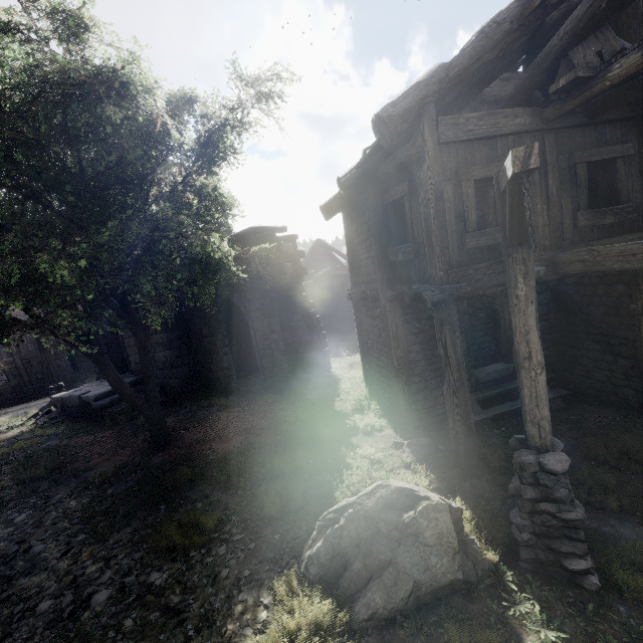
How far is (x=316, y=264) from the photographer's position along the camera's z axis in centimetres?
3347

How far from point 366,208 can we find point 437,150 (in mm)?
3140

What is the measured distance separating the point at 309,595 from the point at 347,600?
1.61 feet

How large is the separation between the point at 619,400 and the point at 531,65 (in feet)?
25.3

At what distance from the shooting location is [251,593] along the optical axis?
4414mm

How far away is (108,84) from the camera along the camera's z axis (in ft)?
18.3

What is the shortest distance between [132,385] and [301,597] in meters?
13.6

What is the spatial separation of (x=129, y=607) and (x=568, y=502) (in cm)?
602

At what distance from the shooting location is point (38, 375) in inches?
903

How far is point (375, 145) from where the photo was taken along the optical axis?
599cm

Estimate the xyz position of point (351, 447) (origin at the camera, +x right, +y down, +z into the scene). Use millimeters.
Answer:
(694, 2951, 7523)

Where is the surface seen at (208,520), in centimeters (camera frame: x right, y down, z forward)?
(-199, 351, 566)

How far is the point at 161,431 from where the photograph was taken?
31.3ft

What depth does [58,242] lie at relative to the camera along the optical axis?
593 centimetres

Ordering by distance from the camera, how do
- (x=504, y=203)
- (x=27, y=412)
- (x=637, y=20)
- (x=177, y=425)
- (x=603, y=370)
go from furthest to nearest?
(x=27, y=412) → (x=177, y=425) → (x=603, y=370) → (x=637, y=20) → (x=504, y=203)

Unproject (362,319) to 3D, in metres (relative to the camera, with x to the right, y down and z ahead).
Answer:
(1.34, -0.05, 10.60)

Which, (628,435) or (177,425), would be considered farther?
(177,425)

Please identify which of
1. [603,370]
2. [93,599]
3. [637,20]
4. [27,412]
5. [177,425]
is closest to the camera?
[93,599]

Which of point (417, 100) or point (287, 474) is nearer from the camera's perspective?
point (417, 100)

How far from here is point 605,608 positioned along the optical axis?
12.5ft

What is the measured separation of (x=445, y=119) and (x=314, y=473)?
24.3 feet

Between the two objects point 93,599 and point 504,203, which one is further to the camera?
point 93,599

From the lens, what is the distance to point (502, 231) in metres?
3.86
